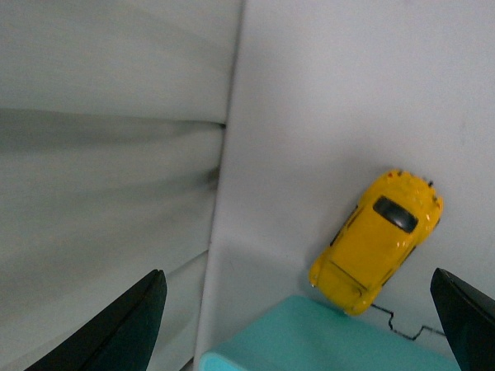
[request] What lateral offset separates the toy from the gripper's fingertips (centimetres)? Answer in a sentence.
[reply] Taken left-right from the claw, the toy is located 5.8 cm right.
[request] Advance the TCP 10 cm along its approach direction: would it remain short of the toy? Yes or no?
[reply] No.
